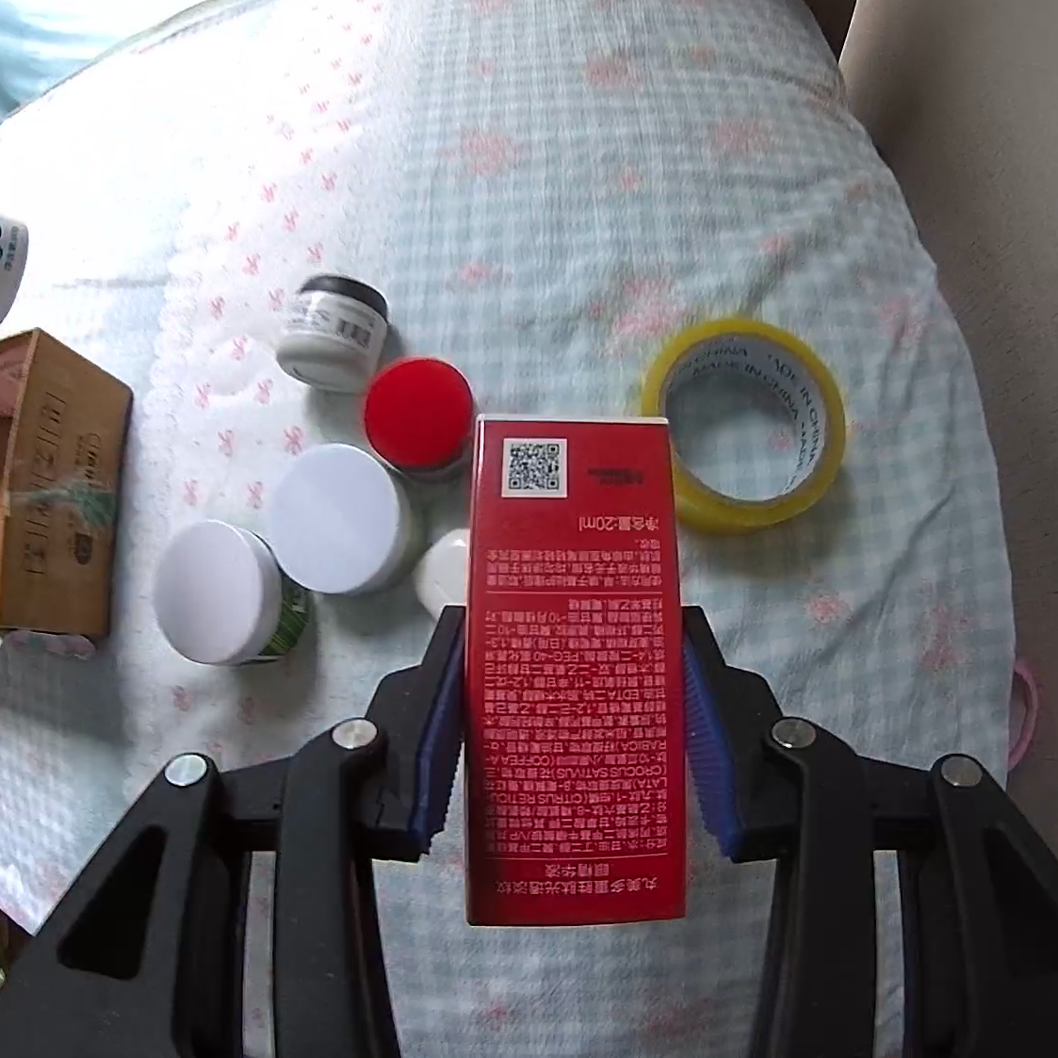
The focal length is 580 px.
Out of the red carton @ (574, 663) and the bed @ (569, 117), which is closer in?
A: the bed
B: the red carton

B

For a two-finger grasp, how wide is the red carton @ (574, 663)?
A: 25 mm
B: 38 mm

B

